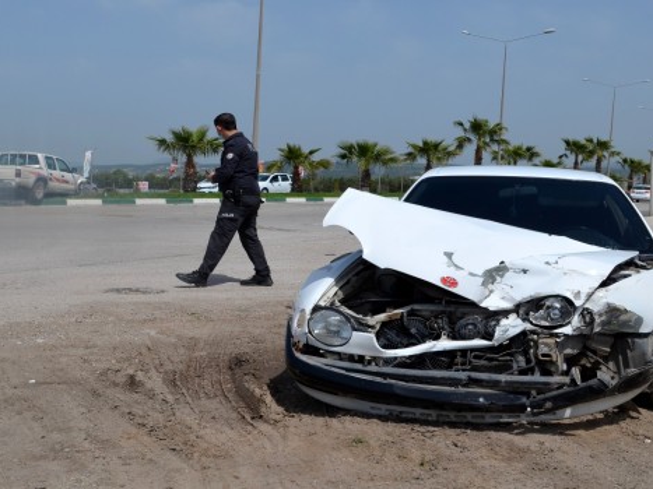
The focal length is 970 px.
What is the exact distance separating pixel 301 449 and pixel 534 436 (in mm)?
1101

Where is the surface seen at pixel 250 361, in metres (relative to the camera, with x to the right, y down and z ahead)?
(-0.48, 0.74, 6.14)

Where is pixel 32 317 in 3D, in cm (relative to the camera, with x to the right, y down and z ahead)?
(-227, 57, 750)

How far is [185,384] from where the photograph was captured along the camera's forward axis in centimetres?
553

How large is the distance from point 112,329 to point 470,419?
3.48 metres

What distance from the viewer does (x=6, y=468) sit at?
4069 mm

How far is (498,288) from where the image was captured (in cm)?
461

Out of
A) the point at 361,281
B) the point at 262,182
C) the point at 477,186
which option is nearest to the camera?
the point at 361,281

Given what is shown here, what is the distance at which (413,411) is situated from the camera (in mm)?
4427

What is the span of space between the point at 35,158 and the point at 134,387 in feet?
73.6

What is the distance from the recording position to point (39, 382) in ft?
18.0

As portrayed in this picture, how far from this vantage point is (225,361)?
6.14m

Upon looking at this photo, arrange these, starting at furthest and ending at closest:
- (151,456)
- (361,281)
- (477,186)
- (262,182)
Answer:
(262,182)
(477,186)
(361,281)
(151,456)

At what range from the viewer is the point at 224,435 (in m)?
4.57

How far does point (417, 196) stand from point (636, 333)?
232 cm

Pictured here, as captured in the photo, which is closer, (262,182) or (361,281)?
(361,281)

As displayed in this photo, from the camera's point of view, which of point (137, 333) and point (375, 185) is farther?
point (375, 185)

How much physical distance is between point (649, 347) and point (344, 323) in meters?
1.43

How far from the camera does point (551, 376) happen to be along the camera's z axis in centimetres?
439

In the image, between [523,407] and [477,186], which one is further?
[477,186]

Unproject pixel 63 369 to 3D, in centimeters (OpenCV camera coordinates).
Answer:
(-157, 75, 580)

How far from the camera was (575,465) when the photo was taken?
13.7ft

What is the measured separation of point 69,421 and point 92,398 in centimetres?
40
